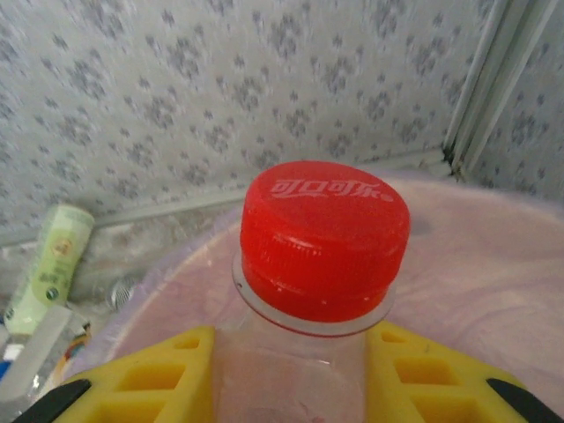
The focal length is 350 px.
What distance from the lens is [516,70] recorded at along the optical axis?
41.2 cm

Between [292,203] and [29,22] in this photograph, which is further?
[29,22]

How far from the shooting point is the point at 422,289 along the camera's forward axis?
20.4cm

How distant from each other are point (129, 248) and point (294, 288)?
0.533m

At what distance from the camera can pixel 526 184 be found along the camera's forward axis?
17.45 inches

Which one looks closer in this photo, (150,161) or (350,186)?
(350,186)

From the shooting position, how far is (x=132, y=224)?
1.834 ft

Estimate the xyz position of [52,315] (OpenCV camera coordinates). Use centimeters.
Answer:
(-30.6, 13.8, 45.2)

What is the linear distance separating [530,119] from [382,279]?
46.8cm

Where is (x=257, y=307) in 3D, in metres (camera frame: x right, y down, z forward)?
(-0.005, 0.019, 0.067)

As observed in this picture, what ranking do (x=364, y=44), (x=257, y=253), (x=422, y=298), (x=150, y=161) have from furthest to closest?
1. (x=150, y=161)
2. (x=364, y=44)
3. (x=422, y=298)
4. (x=257, y=253)

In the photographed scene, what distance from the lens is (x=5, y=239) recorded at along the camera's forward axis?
0.582m

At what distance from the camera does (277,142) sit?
51.4 cm

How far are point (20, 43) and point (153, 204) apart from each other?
11.29 inches

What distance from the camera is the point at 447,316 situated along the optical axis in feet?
0.663

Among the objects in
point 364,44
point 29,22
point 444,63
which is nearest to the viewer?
point 29,22

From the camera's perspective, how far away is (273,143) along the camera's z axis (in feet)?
1.687

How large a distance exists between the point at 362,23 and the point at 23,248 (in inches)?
24.17

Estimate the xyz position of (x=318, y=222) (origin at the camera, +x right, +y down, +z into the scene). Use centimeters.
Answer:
(0.6, 0.2, 6.1)

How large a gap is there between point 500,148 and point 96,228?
634mm

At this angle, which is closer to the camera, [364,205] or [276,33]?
[364,205]

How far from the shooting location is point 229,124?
47.4cm

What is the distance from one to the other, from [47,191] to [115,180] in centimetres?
11.0
